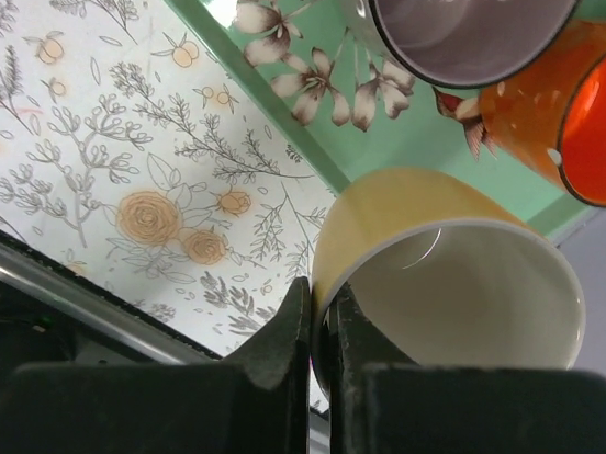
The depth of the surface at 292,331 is 95 millimetres.
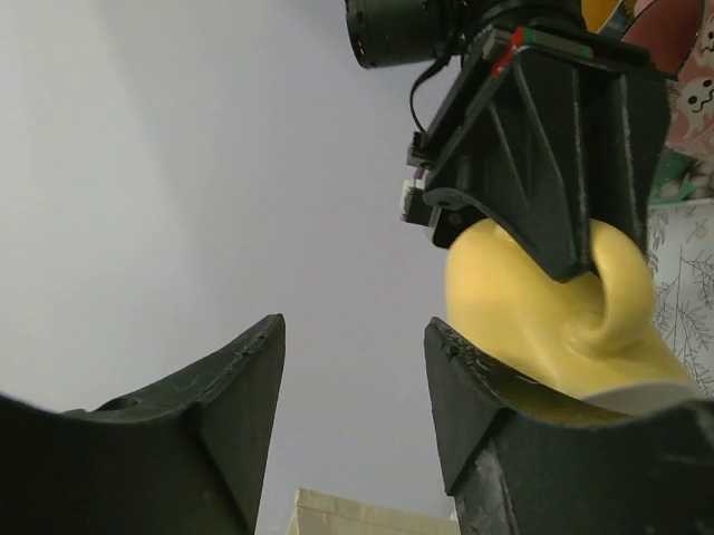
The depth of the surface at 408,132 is 638 millimetres.
